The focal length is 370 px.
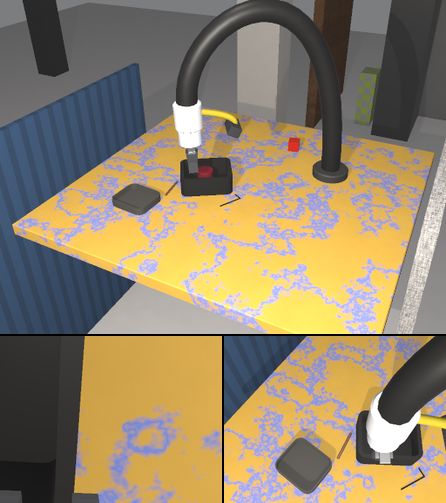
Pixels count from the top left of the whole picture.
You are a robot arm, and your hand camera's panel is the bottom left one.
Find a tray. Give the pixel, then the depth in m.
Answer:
(17, 396), 0.175 m

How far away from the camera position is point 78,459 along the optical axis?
198 mm

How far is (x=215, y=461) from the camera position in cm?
20.5

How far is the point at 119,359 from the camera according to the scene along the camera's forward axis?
0.173 metres

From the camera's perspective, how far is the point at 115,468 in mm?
202

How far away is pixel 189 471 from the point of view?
0.678 ft

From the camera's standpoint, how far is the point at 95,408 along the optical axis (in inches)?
7.26

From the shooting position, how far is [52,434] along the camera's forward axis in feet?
0.611
